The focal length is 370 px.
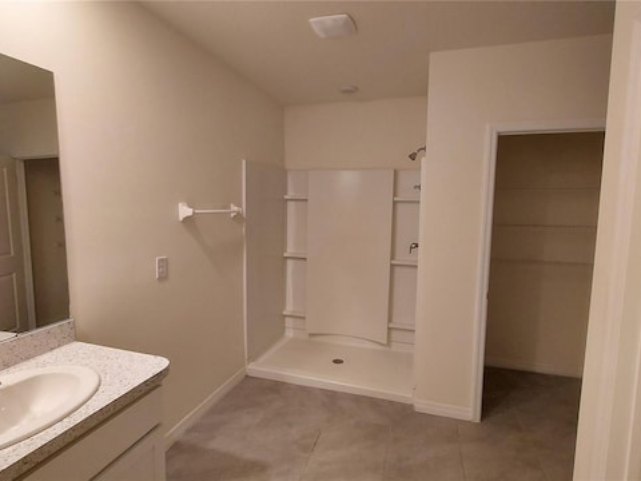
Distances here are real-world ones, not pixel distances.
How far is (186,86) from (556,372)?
11.8 feet

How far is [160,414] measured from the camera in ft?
4.35

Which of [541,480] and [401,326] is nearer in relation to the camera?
[541,480]

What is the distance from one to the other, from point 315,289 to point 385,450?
1.72 metres

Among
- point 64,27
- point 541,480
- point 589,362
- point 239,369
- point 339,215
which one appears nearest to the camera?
point 589,362

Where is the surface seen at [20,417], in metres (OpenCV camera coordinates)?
(-0.99, 0.58, 1.20)

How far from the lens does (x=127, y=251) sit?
5.93 feet

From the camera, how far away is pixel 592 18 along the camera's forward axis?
1841mm

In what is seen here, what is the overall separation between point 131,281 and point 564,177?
3171mm

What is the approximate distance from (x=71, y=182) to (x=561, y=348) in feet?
11.9

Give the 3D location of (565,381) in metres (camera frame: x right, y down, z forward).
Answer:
(2.01, 1.16, 3.01)

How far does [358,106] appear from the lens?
3.41 m

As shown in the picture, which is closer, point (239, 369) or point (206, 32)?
point (206, 32)

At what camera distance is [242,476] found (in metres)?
1.94

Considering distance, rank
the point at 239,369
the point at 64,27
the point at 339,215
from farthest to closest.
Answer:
the point at 339,215 > the point at 239,369 > the point at 64,27

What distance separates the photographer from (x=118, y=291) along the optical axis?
178cm

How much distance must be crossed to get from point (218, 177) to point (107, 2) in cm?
110

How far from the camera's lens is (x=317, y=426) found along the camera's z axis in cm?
237

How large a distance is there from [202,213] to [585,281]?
9.88 ft

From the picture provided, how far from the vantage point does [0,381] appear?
3.88ft

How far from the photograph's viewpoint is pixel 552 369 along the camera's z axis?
3.13 m

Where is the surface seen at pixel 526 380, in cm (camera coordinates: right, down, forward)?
(171, 115, 303)
